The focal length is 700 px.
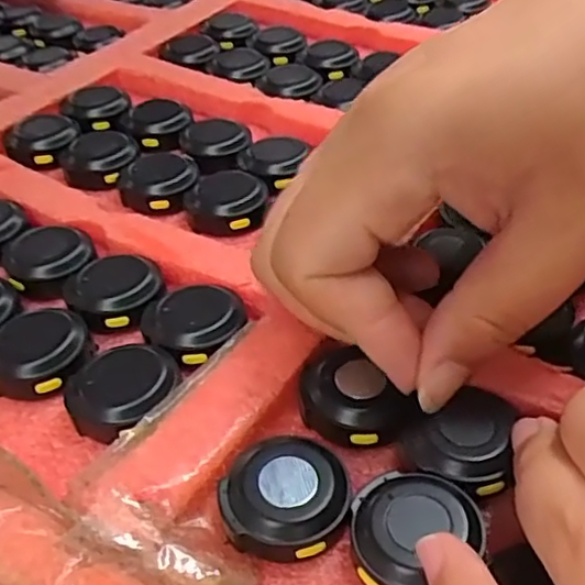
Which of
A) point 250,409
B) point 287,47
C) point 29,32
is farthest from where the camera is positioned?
point 29,32

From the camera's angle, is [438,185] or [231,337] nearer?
[438,185]

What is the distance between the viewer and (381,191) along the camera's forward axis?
14.9cm

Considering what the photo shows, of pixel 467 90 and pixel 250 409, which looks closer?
pixel 467 90

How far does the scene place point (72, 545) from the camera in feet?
0.508

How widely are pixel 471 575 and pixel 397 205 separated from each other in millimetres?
76

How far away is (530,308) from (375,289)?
0.036 meters

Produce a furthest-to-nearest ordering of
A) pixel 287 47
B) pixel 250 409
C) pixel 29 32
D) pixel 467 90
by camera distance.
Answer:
pixel 29 32 → pixel 287 47 → pixel 250 409 → pixel 467 90

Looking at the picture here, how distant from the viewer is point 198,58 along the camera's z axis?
13.89 inches

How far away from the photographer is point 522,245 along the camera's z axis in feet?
0.512

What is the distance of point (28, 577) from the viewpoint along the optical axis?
0.149 metres

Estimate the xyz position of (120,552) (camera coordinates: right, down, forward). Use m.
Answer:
(-0.038, 0.058, 0.155)

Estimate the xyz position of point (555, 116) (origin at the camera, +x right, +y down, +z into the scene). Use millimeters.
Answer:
(53, -36, 143)

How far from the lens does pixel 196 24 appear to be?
1.249ft

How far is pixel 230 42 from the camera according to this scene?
37.1cm

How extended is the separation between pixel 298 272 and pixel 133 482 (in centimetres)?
6.4

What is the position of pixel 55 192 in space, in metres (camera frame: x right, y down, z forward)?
(-0.088, -0.037, 0.266)

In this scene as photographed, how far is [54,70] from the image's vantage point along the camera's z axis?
369 millimetres

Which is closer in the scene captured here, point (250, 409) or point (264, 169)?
point (250, 409)

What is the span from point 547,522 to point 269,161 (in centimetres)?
18.9

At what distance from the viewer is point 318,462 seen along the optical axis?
0.168 meters

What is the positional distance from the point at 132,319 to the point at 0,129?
0.451 ft

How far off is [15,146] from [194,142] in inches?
2.88
